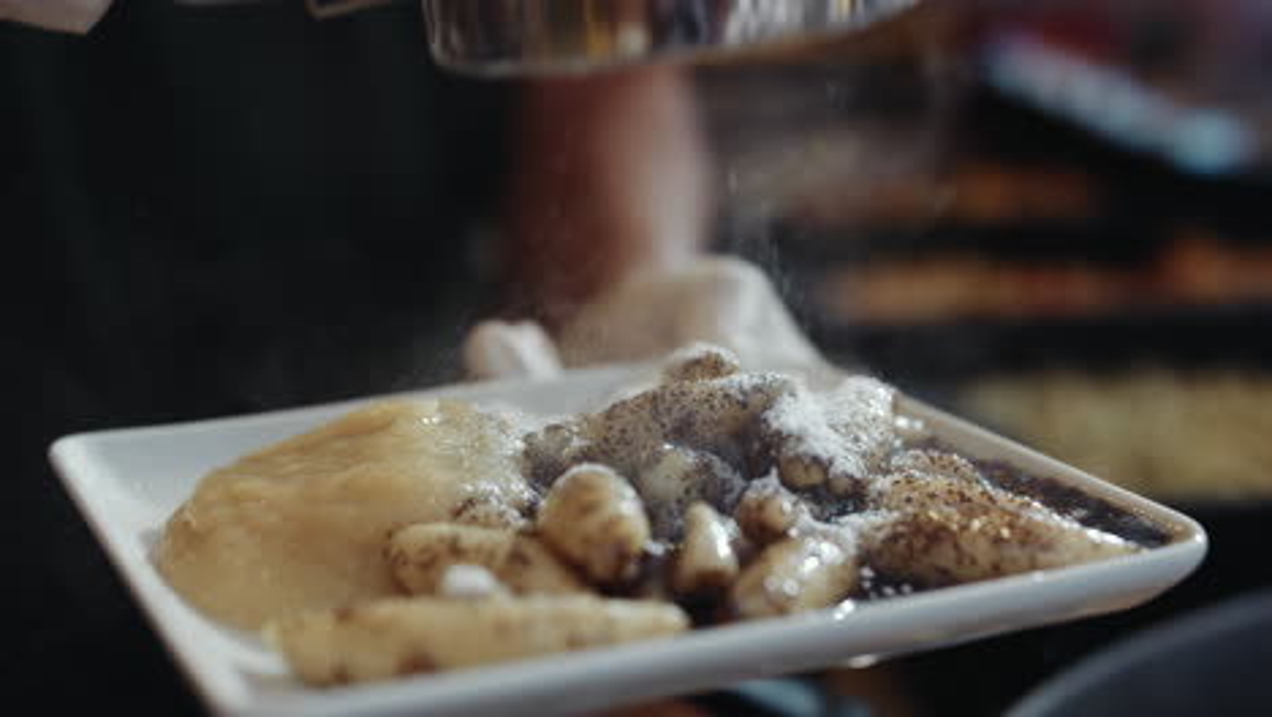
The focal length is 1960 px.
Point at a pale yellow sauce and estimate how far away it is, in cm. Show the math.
Location: (332, 509)
Edges: (167, 579), (515, 430)
Span in pixels = sqrt((515 - 167)**2 + (579 - 430)**2) = 379 px
True span ~ 7.7 cm
Distance from the camera = focal length * true span / span in pixels = 1960 * 7.7 / 379 = 39.8 cm
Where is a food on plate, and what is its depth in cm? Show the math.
Location: (596, 525)
Edges: (156, 558), (1126, 541)
Span in pixels = sqrt((1126 - 156)**2 + (558 - 541)**2) = 970 px
True span ~ 19.0 cm
Distance from the camera = focal length * true span / span in pixels = 1960 * 19.0 / 970 = 38.4 cm
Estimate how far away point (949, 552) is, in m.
0.368
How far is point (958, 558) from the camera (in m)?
0.368
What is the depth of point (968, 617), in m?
0.350
